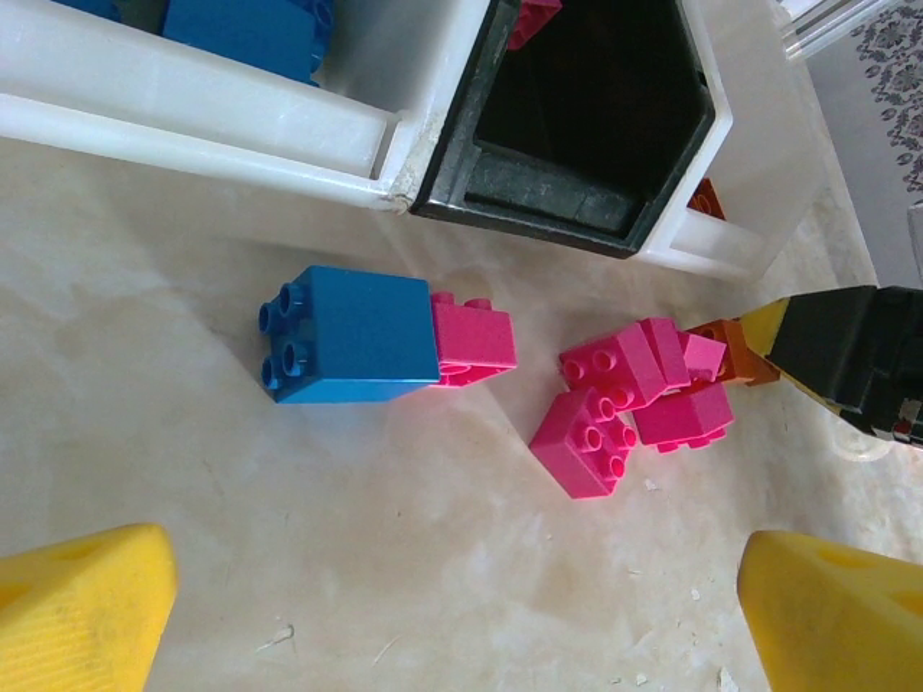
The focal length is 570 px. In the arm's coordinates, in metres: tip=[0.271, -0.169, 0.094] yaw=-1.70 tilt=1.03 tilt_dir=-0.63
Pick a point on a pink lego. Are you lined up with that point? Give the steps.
Pink lego: at (476, 345)
Where the gripper would land if it went straight down: (267, 565)
Gap right in the picture ≈ 0.045 m
Gap up in the picture ≈ 0.066 m
Picture right, in the arm's axes = (cos(yaw), sin(yaw)) = (cos(-1.70), sin(-1.70)) = (-0.129, -0.992)
Picture up, in the arm's axes = (-sin(yaw), cos(yaw)) = (0.992, -0.129)
Move = gap right · picture right + gap up · picture up = 0.045 · (-0.129, -0.992) + 0.066 · (0.992, -0.129) = (0.060, -0.053) m
Target = tip + move = (0.271, -0.169) + (0.060, -0.053) = (0.331, -0.222) m
Length of the move = √(0.060² + (-0.053)²) = 0.080 m
Lined up (within 0.02 m)? 0.080 ≥ 0.02, so no
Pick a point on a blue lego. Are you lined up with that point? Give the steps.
Blue lego: at (351, 335)
Where the gripper would land if it went straight down: (267, 565)
Gap right in the picture ≈ 0.002 m
Gap up in the picture ≈ 0.058 m
Picture right, in the arm's axes = (cos(yaw), sin(yaw)) = (cos(-1.70), sin(-1.70)) = (-0.129, -0.992)
Picture up, in the arm's axes = (-sin(yaw), cos(yaw)) = (0.992, -0.129)
Move = gap right · picture right + gap up · picture up = 0.002 · (-0.129, -0.992) + 0.058 · (0.992, -0.129) = (0.057, -0.009) m
Target = tip + move = (0.271, -0.169) + (0.057, -0.009) = (0.328, -0.178) m
Length of the move = √(0.057² + (-0.009)²) = 0.058 m
Lined up (within 0.02 m)? 0.058 ≥ 0.02, so no
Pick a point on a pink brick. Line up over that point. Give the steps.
Pink brick: at (616, 364)
Where the gripper would land if it went straight down: (267, 565)
Gap right in the picture ≈ 0.121 m
Gap up in the picture ≈ 0.079 m
Picture right, in the arm's axes = (cos(yaw), sin(yaw)) = (cos(-1.70), sin(-1.70)) = (-0.129, -0.992)
Picture up, in the arm's axes = (-sin(yaw), cos(yaw)) = (0.992, -0.129)
Move = gap right · picture right + gap up · picture up = 0.121 · (-0.129, -0.992) + 0.079 · (0.992, -0.129) = (0.063, -0.130) m
Target = tip + move = (0.271, -0.169) + (0.063, -0.130) = (0.334, -0.299) m
Length of the move = √(0.063² + (-0.130)²) = 0.144 m
Lined up before the move (within 0.02 m)? 0.144 ≥ 0.02, so no
